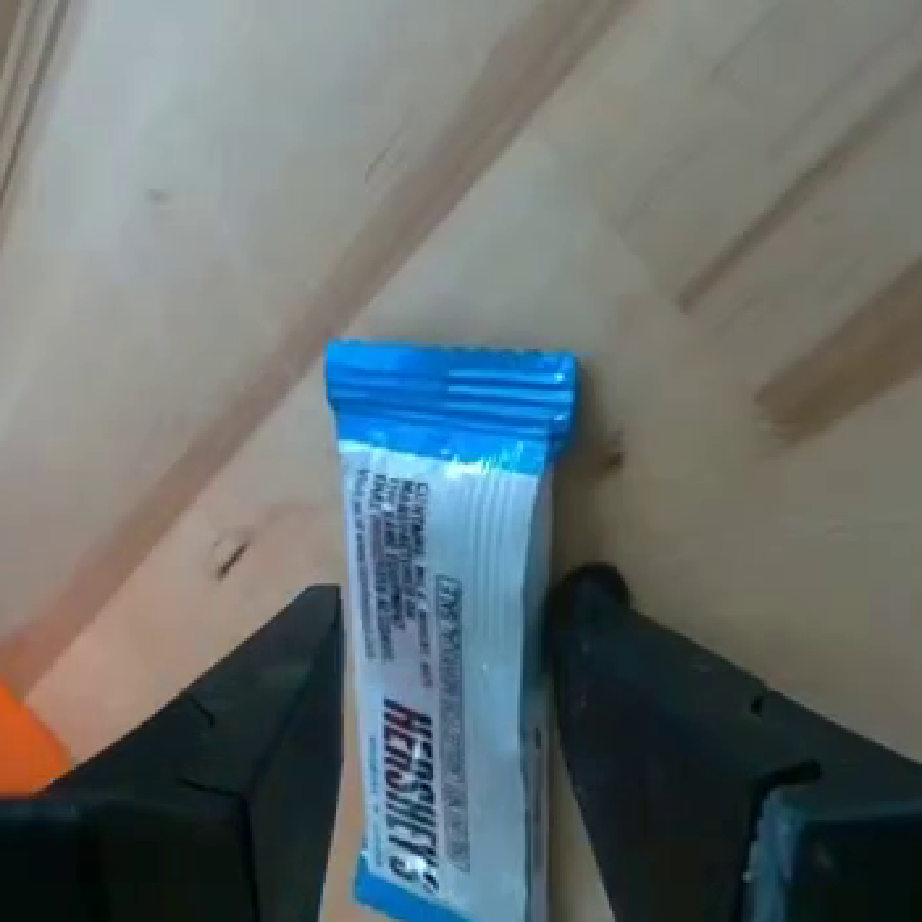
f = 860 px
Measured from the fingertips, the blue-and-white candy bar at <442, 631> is 0.6in away.
